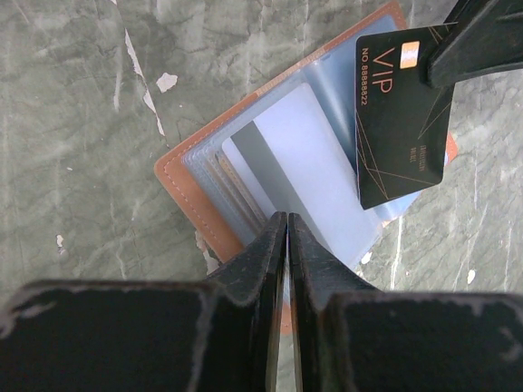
> Rotate the picture 90 degrees anticlockwise: which edge, top or bottom, is the open card holder at pixel (177,170) now closer to?
bottom
> Hooking the open card holder at pixel (177,170) and towing it rightward across the picture would take it which way, toward the centre or away from the centre?
toward the centre
